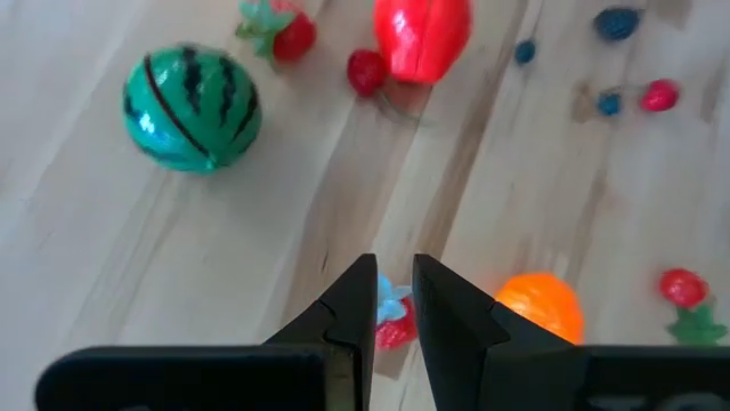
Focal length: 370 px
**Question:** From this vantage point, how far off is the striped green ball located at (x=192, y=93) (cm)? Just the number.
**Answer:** 15.6

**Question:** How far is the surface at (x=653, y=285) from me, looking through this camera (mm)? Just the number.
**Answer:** 261

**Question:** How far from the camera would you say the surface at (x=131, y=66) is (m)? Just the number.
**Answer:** 0.206

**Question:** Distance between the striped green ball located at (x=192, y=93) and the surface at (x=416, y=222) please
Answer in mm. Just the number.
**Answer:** 141

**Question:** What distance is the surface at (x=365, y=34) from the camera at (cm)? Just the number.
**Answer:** 23.7

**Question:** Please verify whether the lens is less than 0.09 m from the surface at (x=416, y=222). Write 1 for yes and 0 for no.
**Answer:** 0

